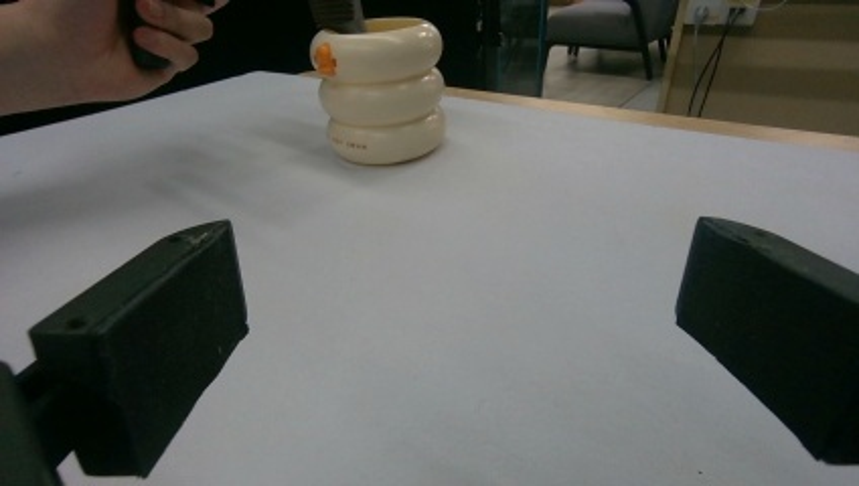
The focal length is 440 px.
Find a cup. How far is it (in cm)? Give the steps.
Location: (383, 82)
Endpoints: (318, 96), (443, 85)
Size in pixels = sqrt((443 - 318)^2 + (96 - 85)^2) = 125 px
Real size ≈ 9.9 cm
Distance = focal length * real size / size in pixels = 440 * 9.9 / 125 = 34.8 cm
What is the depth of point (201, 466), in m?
0.155
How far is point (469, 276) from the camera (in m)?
0.235
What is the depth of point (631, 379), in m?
0.172
